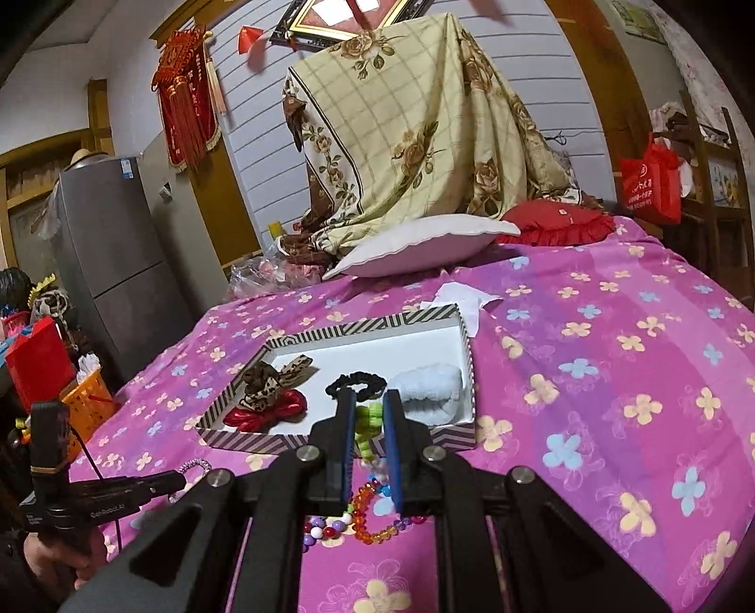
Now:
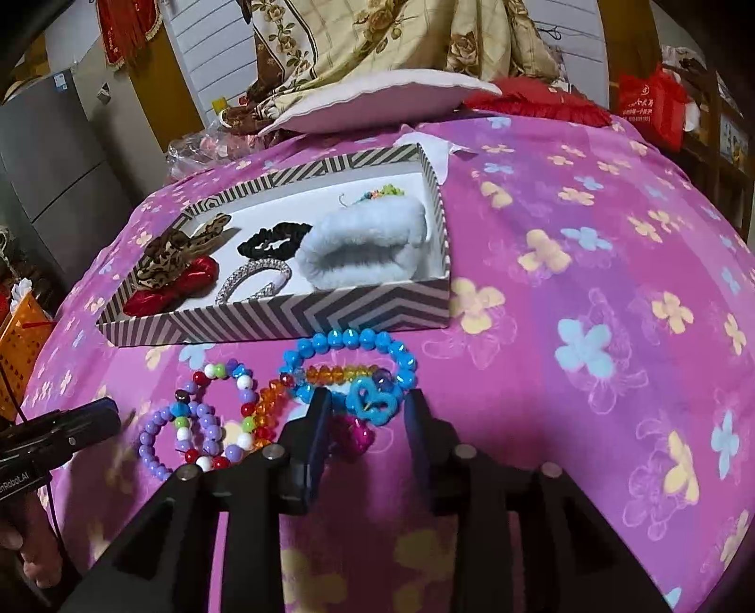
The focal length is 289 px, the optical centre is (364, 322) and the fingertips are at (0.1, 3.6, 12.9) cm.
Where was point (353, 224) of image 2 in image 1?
[416, 388]
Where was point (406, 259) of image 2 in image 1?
[449, 408]
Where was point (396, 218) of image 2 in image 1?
[442, 383]
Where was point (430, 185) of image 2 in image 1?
[464, 343]
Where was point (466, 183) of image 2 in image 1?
[492, 336]
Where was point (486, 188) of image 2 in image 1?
[505, 342]
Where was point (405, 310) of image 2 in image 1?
[449, 440]
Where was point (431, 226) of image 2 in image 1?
[465, 381]
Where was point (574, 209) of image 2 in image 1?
[573, 343]
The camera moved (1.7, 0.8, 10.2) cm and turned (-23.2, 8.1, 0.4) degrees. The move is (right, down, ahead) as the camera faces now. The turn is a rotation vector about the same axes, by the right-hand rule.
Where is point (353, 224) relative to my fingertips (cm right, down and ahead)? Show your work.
In image 1: (416, 388)
Lens distortion: too large to triangulate
Depth by eye ≈ 15.3 cm
Right of the camera ≈ -0.6 cm
Down from the camera ≈ -5.4 cm
Offset = (right, down, depth) - fingertips = (-0.6, -5.4, 15.3) - (0.1, 3.6, 12.9) = (-0.7, -9.0, 2.4) cm
Would closing now pinch that exact spot? no
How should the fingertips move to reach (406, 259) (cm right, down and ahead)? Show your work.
In image 1: (449, 408)
Lens distortion: too large to triangulate
Depth by eye ≈ 15.8 cm
Right of the camera = (x - centre x) · depth / focal length = (406 - 364) · 15.8 / 289 = 2.3 cm
Down from the camera = (y - centre y) · depth / focal length = (259 - 322) · 15.8 / 289 = -3.4 cm
Offset = (right, down, depth) - fingertips = (2.3, -3.4, 15.8) - (0.1, 3.6, 12.9) = (2.2, -7.0, 2.9) cm
Would closing now pinch that exact spot? no
